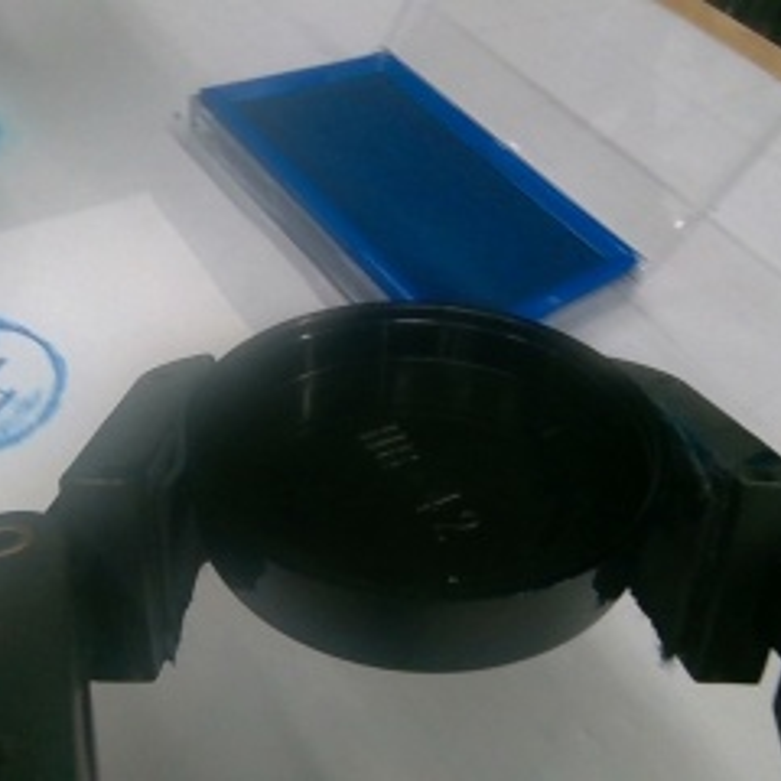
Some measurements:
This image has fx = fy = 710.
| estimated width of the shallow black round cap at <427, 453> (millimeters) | 56 |
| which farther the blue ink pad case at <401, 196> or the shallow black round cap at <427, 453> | blue ink pad case |
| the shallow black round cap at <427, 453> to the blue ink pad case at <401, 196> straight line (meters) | 0.135 |
